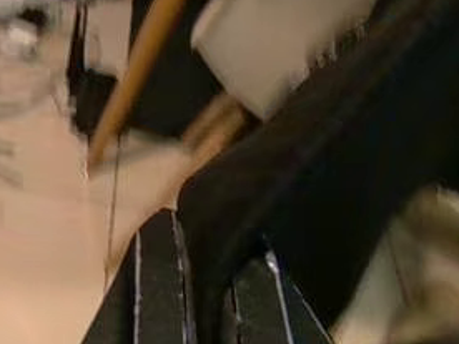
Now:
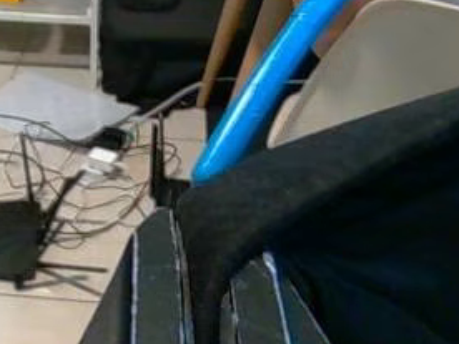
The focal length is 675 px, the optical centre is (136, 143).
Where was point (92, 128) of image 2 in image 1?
[13, 7]
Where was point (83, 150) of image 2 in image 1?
[2, 28]
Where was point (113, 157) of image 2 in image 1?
[32, 39]
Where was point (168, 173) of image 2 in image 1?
[87, 64]
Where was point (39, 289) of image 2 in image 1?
out of view
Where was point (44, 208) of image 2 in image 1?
out of view
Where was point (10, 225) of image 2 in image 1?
out of view
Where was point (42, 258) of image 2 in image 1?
out of view
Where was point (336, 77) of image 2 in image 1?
out of view
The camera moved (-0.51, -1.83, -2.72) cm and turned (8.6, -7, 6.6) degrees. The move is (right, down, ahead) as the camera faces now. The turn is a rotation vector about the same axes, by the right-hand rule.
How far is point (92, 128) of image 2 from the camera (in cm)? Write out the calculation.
Same point in image 1: (13, 7)
Lens distortion: small
Without the rotation = (13, 7) rotated by (-8.6, 7, -6.6) degrees = (90, 121)
Disparity in y = 121 - 128 = -7 px, too small to triangulate
Depth by eye ≈ 165.7 cm
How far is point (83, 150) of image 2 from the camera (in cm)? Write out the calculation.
Same point in image 1: (2, 28)
Lens distortion: small
Without the rotation = (2, 28) rotated by (-8.6, 7, -6.6) degrees = (81, 142)
Disparity in y = 142 - 150 = -8 px, too small to triangulate
Depth by eye ≈ 159.0 cm
